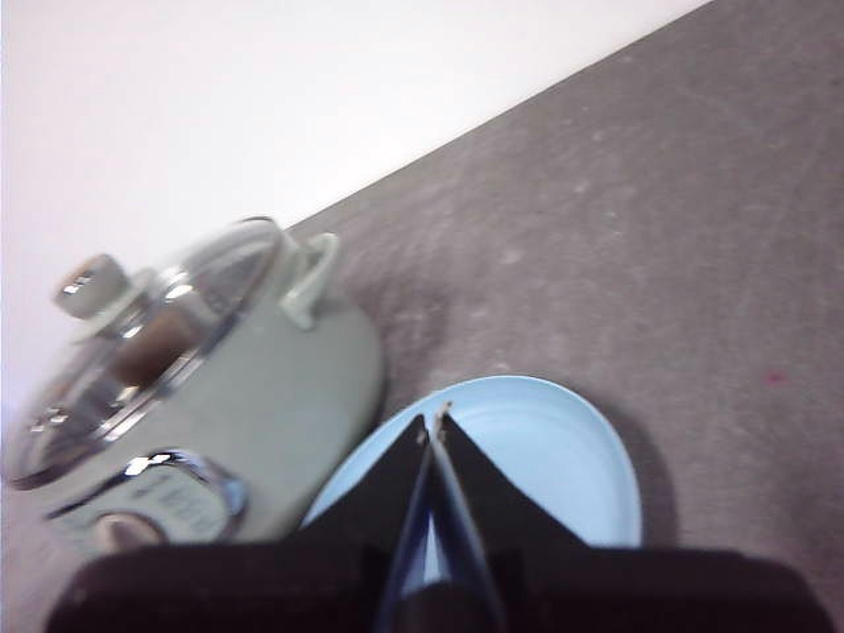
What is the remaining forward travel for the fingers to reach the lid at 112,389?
~28.9 cm
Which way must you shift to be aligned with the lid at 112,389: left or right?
left
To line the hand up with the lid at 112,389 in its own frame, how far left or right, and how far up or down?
24.3 cm to the left and 14.6 cm down
